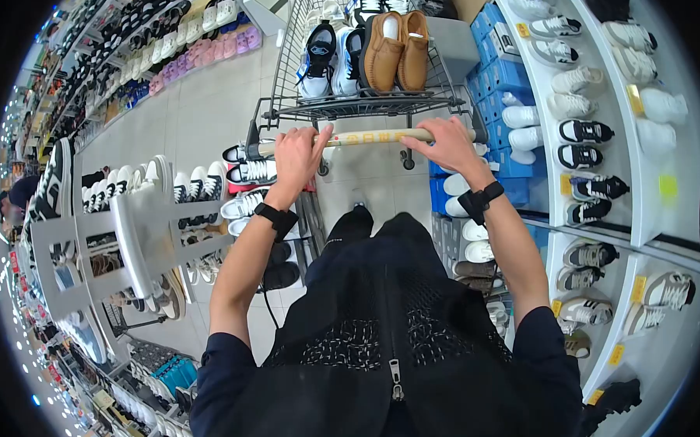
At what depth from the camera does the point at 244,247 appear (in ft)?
1.180

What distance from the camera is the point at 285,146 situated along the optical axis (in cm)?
42.2

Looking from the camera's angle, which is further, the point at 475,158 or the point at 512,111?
the point at 512,111

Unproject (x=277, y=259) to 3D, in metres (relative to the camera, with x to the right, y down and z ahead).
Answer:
(-0.291, 0.164, 0.920)

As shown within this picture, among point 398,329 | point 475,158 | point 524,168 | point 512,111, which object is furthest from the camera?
point 524,168

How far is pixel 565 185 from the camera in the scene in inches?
24.64

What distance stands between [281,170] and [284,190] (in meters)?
0.045

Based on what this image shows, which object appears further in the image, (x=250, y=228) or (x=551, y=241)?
(x=551, y=241)

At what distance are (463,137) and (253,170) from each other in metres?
0.779

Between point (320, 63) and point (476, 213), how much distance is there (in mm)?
571

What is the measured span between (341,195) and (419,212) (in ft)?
1.635

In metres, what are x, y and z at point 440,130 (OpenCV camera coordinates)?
(0.166, -0.162, 0.396)

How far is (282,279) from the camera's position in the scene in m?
0.940

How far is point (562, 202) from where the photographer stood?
0.651 meters

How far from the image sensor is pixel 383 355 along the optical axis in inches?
8.13

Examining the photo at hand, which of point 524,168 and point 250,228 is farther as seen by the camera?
point 524,168

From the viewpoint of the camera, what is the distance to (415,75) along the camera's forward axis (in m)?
0.554

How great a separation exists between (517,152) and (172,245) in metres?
1.492

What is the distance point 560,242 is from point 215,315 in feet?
3.562

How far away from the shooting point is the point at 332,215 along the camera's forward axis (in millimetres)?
1467

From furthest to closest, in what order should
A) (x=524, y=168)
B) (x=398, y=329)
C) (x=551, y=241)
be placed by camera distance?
1. (x=524, y=168)
2. (x=551, y=241)
3. (x=398, y=329)

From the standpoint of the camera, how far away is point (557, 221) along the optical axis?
65.6 centimetres

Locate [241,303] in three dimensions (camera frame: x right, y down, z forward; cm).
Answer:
(-18.0, 14.1, 35.0)
